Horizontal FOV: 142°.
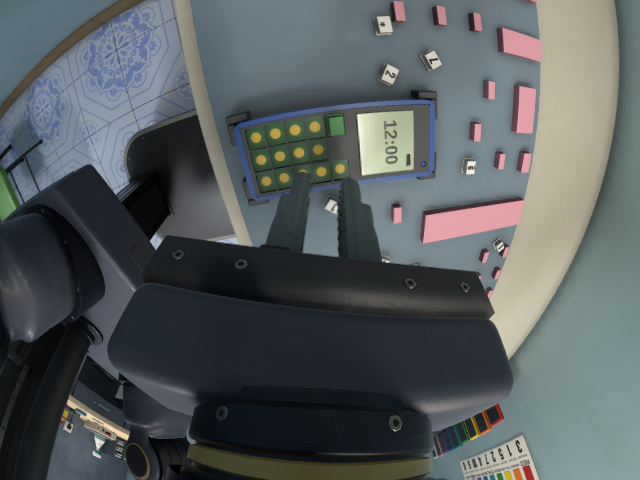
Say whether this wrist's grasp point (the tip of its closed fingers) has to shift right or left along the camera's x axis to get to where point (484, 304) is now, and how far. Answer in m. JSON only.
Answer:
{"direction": "right", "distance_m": 0.050}

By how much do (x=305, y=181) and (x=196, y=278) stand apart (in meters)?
0.093

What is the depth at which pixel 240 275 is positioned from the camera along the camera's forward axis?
69mm

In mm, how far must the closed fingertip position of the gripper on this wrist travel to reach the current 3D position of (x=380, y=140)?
51

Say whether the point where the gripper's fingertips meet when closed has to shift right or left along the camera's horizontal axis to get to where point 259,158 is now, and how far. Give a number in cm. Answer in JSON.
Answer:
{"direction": "left", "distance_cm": 4.5}

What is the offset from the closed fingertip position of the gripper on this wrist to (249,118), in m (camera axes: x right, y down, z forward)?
(-0.054, -0.055, 0.007)

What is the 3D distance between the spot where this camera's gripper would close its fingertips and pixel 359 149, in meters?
0.037

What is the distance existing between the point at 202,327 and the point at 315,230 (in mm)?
178

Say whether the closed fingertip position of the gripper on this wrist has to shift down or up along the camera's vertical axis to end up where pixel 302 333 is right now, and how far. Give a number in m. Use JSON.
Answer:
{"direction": "down", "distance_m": 0.054}

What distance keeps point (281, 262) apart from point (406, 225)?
0.607ft

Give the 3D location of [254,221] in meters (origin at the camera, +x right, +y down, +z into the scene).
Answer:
(-0.056, -0.016, 0.217)

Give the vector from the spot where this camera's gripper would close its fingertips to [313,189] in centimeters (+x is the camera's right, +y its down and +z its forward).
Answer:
(-0.8, -0.4, 2.1)

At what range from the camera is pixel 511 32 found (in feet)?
0.402

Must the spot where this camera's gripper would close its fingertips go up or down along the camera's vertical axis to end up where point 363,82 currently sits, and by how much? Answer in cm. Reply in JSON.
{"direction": "up", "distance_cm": 8.0}

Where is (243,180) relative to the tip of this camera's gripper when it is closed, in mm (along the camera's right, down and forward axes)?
(-59, -12, 20)

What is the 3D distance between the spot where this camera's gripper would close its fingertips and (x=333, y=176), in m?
0.024

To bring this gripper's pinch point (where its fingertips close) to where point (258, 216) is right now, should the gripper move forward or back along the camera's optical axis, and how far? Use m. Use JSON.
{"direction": "forward", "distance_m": 0.054}

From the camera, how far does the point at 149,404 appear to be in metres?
0.296

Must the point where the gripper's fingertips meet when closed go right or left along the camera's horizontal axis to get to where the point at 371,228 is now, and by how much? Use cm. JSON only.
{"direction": "right", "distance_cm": 2.0}

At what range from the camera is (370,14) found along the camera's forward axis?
129 millimetres
